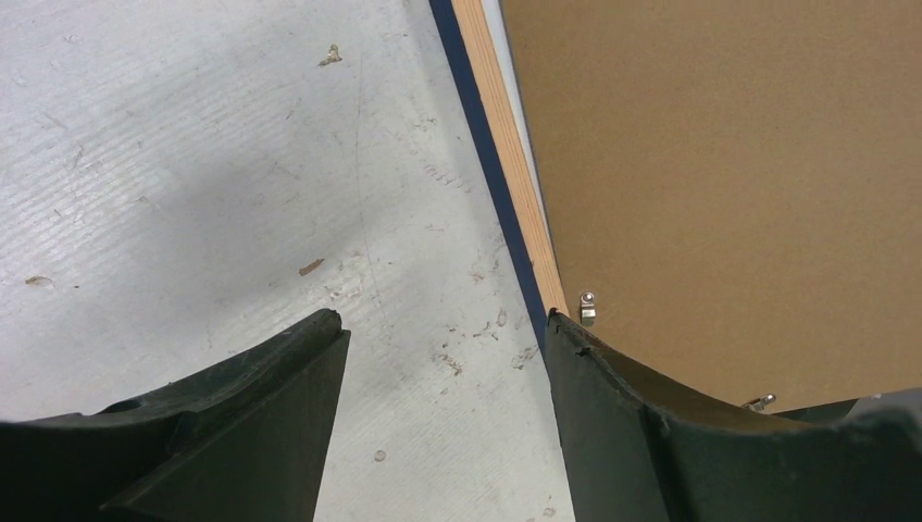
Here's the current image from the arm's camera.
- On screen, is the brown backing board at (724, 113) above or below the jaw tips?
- above
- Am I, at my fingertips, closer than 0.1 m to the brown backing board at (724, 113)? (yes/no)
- no
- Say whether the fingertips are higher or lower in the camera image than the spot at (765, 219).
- lower
